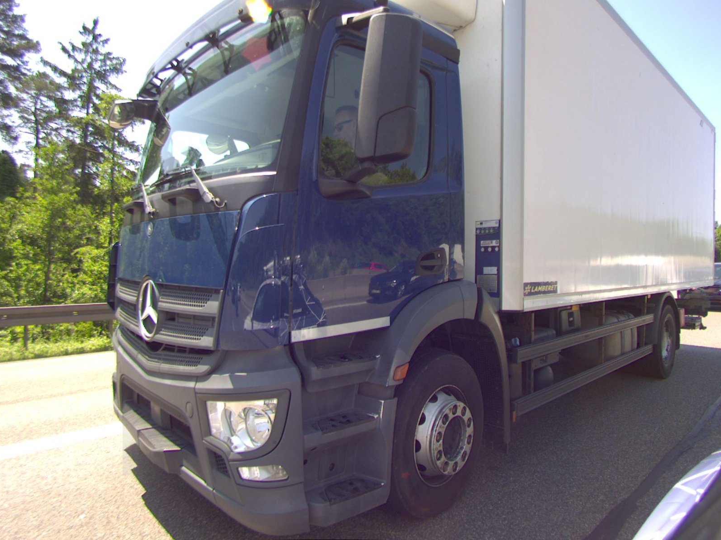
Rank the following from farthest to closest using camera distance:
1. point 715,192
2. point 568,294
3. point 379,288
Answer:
point 715,192 → point 568,294 → point 379,288

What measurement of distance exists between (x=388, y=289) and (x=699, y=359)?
749cm

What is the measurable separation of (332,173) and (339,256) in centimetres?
39

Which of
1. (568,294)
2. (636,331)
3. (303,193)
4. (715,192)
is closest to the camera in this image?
(303,193)

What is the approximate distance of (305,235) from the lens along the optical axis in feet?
6.91

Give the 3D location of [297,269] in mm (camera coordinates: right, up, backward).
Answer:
(-288, 4, -2011)

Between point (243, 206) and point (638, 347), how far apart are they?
19.9 ft

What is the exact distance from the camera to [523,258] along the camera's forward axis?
128 inches

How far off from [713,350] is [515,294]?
7.41 metres

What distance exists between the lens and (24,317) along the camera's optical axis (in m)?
6.90

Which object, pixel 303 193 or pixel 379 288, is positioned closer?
pixel 303 193

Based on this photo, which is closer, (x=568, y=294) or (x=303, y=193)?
(x=303, y=193)

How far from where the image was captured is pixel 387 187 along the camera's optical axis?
2.46 metres

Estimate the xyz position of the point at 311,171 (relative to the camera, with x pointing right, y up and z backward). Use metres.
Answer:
(-0.23, 0.45, -2.11)

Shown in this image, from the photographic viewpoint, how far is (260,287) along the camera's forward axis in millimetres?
2026

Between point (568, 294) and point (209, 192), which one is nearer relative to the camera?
point (209, 192)

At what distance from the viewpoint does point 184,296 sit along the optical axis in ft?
8.32

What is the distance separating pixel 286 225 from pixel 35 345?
7.67 m

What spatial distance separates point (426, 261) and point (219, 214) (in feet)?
4.04

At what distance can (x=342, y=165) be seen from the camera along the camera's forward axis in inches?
89.5

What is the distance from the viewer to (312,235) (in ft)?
7.02

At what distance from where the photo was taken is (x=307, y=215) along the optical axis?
212 cm

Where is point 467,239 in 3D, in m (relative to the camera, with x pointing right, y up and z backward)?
(0.84, 0.23, -3.58)
